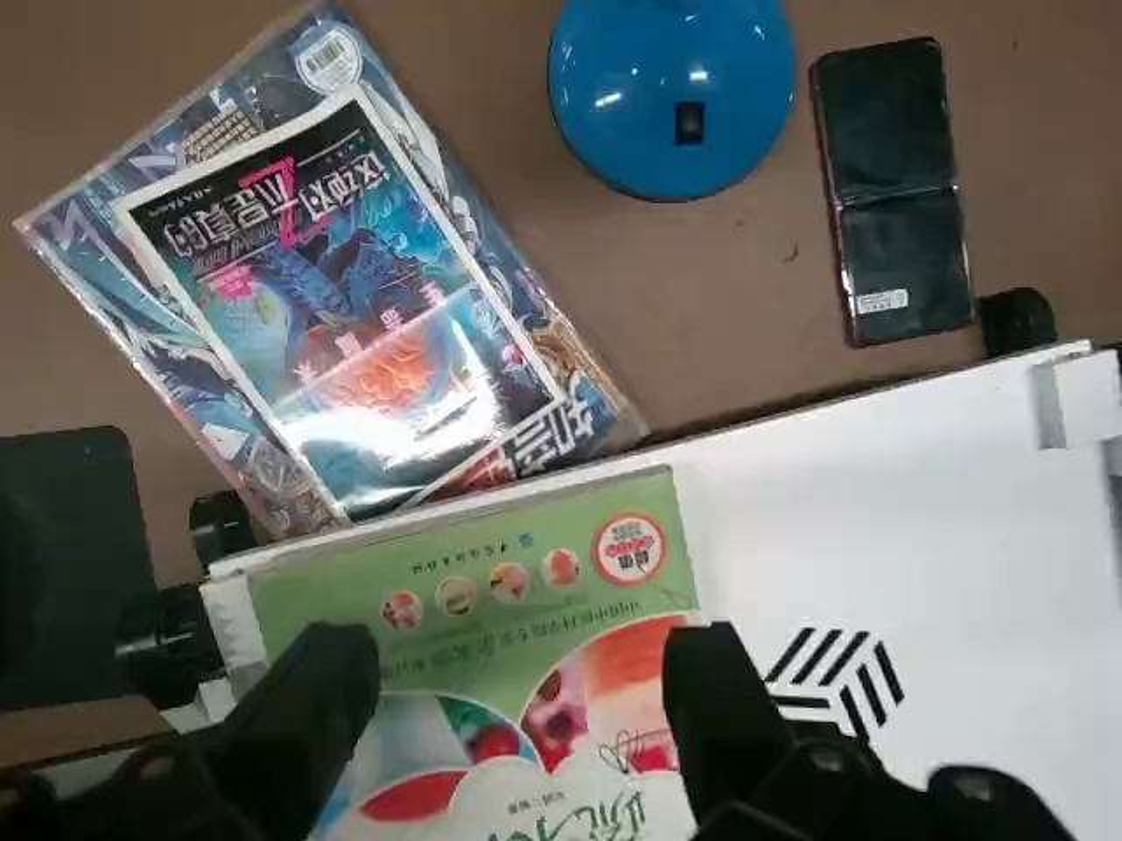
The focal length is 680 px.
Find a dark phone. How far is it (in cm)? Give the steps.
Location: (886, 144)
Edge pixels: (872, 46), (916, 336)
Apparent size = sqrt((916 - 872)^2 + (336 - 46)^2) = 293 px
Actual size ≈ 16.7 cm
Depth = focal length * actual size / apparent size = 680 * 16.7 / 293 = 38.8 cm
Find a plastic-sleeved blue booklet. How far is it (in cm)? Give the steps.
Location: (309, 473)
Edge pixels: (188, 426), (487, 209)
Apparent size = sqrt((487 - 188)^2 + (426 - 209)^2) = 369 px
Actual size ≈ 21.2 cm
Depth = focal length * actual size / apparent size = 680 * 21.2 / 369 = 39.1 cm
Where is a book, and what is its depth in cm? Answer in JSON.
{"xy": [519, 621], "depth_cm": 27.9}
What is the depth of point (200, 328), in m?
0.340
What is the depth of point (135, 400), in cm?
39.0
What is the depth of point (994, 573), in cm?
30.4
